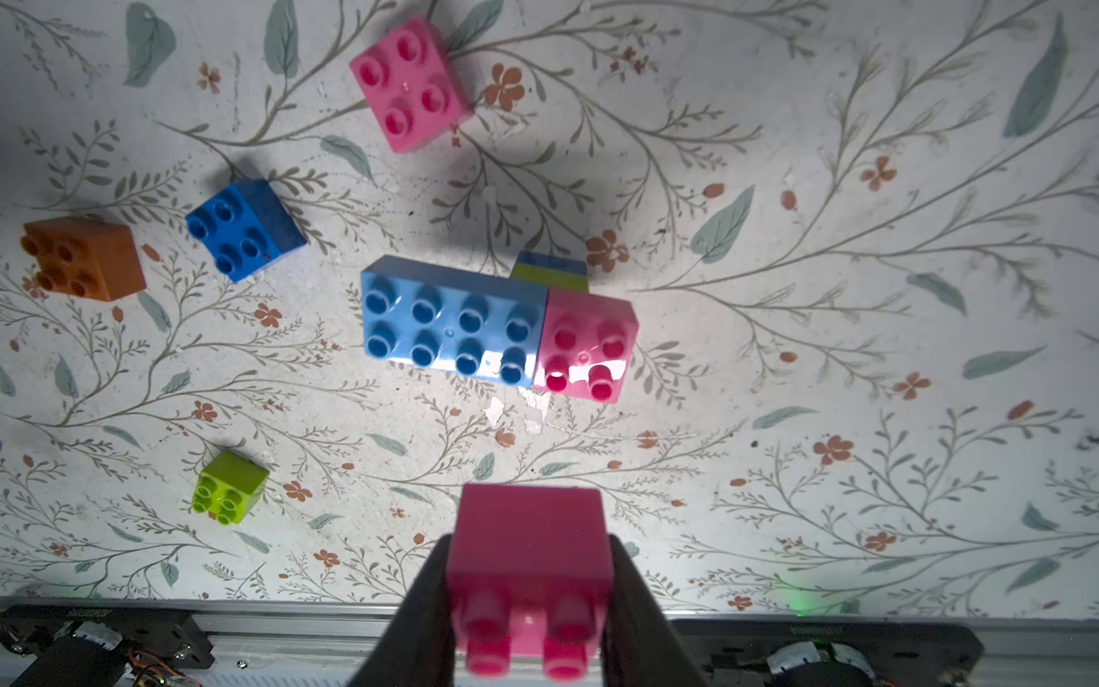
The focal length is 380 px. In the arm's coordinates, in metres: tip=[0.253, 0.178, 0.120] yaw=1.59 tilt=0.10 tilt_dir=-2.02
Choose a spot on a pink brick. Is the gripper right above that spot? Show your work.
Pink brick: at (528, 564)
Spot straight below the gripper: (536, 555)
Offset right in the image ≈ -0.001 m
Offset up in the image ≈ 0.018 m (as if seen from straight overhead; perspective puts the point's pixel below the landing spot)
Image right, in the arm's axes = (cos(yaw), sin(yaw)) = (cos(1.59), sin(1.59)) = (-0.019, 1.000)
Image up, in the arm's axes = (-sin(yaw), cos(yaw)) = (-1.000, -0.019)
Move = offset right × image right + offset up × image up = -0.001 × (-0.019, 1.000) + 0.018 × (-1.000, -0.019) = (-0.018, -0.001) m
Target = tip + move = (0.253, 0.178) + (-0.018, -0.001) = (0.235, 0.177) m
Length of the move = √((-0.018)² + (-0.001)²) = 0.018 m
Lined up (within 0.02 m)? 0.018 < 0.02, so yes
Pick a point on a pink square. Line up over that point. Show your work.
Pink square: at (402, 70)
Spot straight below the gripper: (536, 555)
Offset right in the image ≈ -0.057 m
Offset up in the image ≈ 0.111 m
Image right, in the arm's axes = (cos(yaw), sin(yaw)) = (cos(1.59), sin(1.59)) = (-0.019, 1.000)
Image up, in the arm's axes = (-sin(yaw), cos(yaw)) = (-1.000, -0.019)
Move = offset right × image right + offset up × image up = -0.057 × (-0.019, 1.000) + 0.111 × (-1.000, -0.019) = (-0.110, -0.059) m
Target = tip + move = (0.253, 0.178) + (-0.110, -0.059) = (0.143, 0.119) m
Length of the move = √((-0.110)² + (-0.059)²) = 0.125 m
Lined up to begin with (within 0.02 m)? 0.125 ≥ 0.02, so no
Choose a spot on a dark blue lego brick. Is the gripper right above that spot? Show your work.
Dark blue lego brick: at (242, 225)
Spot straight below the gripper: (536, 555)
Offset right in the image ≈ -0.137 m
Offset up in the image ≈ 0.059 m
Image right, in the arm's axes = (cos(yaw), sin(yaw)) = (cos(1.59), sin(1.59)) = (-0.019, 1.000)
Image up, in the arm's axes = (-sin(yaw), cos(yaw)) = (-1.000, -0.019)
Move = offset right × image right + offset up × image up = -0.137 × (-0.019, 1.000) + 0.059 × (-1.000, -0.019) = (-0.056, -0.138) m
Target = tip + move = (0.253, 0.178) + (-0.056, -0.138) = (0.197, 0.040) m
Length of the move = √((-0.056)² + (-0.138)²) = 0.149 m
Lined up (within 0.02 m)? 0.149 ≥ 0.02, so no
